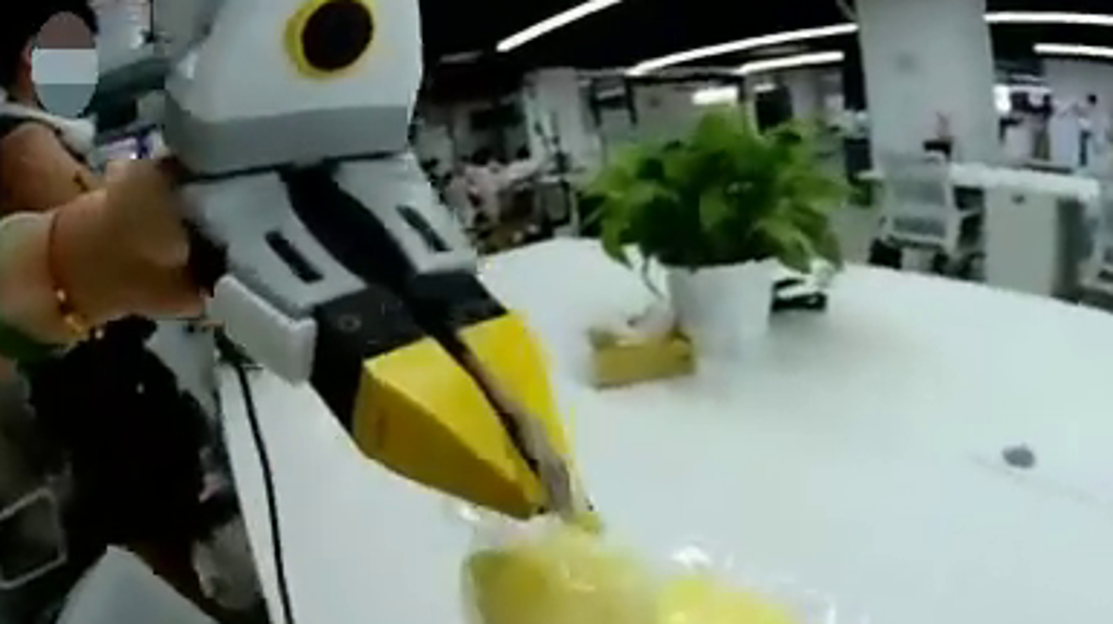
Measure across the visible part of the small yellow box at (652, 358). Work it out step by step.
Physical span ~ 12.5 cm
Opposite edges: (594, 358), (692, 358)
Span in the image = 692 - 594 = 98 px
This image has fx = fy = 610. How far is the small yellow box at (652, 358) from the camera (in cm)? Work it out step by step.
Distance = focal length * physical span / span in the image = 610 * 12.5 / 98 = 77.8 cm
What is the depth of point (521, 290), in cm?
138.6
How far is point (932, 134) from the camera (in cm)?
427.5
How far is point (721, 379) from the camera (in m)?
0.742
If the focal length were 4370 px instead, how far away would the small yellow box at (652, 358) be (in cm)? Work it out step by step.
Distance = focal length * physical span / span in the image = 4370 * 12.5 / 98 = 557.4 cm
